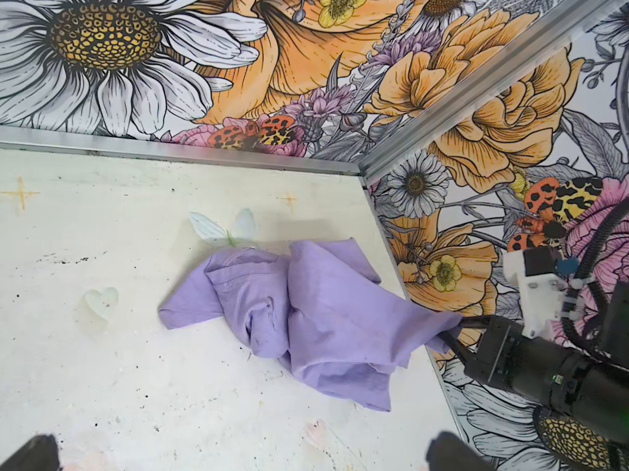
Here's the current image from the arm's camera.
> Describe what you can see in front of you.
A crumpled purple cloth lies on a white, marked table surface, with one corner held by a black robot gripper on the right. Behind the table are panels covered in a bold floral print with orange and white flowers and butterflies. Dark tips are also visible at the bottom edge of the view.
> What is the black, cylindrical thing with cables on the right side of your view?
It is part of a robot arm with a gripper at its end.
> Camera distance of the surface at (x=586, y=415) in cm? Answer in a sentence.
It's roughly 36.8 cm from the lens.
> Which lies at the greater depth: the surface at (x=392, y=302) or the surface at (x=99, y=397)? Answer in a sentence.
It would be the surface at (x=392, y=302).
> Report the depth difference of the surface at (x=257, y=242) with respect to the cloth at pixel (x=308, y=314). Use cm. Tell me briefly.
9.8 cm.
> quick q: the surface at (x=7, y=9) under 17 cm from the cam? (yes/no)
No.
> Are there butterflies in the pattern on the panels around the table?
Yes, orange and yellow butterflies with dark spots appear among the printed flowers.
